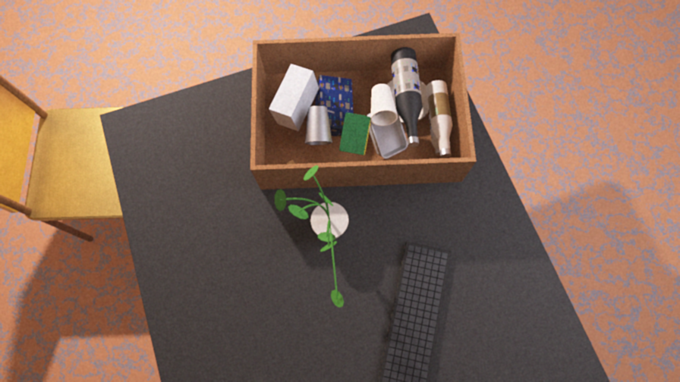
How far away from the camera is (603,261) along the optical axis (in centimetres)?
217.6

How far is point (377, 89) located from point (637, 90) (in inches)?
66.61

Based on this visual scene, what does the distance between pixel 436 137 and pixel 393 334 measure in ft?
1.86

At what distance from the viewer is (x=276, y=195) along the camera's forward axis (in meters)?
1.12

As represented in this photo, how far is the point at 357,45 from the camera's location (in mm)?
1473

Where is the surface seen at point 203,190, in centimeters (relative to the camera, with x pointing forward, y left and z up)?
(148.8, 40.8, 0.1)

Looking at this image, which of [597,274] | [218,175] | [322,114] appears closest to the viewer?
[322,114]

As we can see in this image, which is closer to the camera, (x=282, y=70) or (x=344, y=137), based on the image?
(x=344, y=137)

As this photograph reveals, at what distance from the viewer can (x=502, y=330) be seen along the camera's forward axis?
53.51 inches

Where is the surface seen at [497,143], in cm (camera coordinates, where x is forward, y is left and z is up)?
(234.9, -74.0, 22.3)

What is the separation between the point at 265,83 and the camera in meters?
1.59

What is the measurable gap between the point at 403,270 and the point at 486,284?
23.7 centimetres

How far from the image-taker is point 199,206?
4.831 ft

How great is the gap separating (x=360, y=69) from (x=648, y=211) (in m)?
1.54

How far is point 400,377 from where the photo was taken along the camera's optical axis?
4.291ft

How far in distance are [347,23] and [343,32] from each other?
0.06m

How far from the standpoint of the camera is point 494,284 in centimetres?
139.7

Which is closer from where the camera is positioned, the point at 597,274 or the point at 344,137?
the point at 344,137

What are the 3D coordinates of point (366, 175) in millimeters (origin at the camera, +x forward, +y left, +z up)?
(1403, -74, 44)

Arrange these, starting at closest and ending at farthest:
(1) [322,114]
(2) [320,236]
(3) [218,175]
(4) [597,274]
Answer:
1. (2) [320,236]
2. (1) [322,114]
3. (3) [218,175]
4. (4) [597,274]

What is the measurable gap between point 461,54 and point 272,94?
1.920 ft

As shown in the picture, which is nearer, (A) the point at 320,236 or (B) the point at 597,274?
(A) the point at 320,236

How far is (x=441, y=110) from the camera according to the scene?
1440 mm
